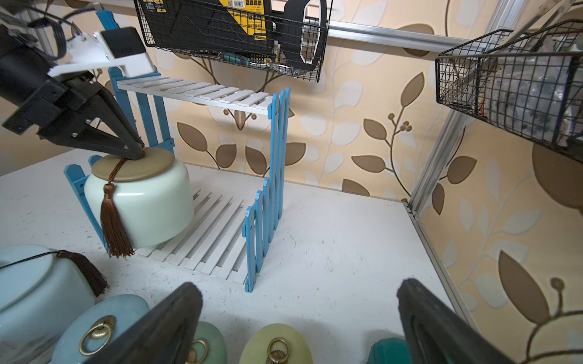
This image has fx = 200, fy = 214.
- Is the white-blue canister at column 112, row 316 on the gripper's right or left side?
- Left
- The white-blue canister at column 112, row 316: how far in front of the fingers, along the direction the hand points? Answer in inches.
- 3.1 inches
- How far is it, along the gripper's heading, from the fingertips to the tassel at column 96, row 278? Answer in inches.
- 6.0 inches
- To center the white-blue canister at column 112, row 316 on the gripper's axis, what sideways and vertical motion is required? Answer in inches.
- Left by 8.4 inches, down by 5.9 inches
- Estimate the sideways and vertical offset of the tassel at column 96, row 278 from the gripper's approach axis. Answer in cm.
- Left by 31.0 centimetres, down by 18.2 centimetres
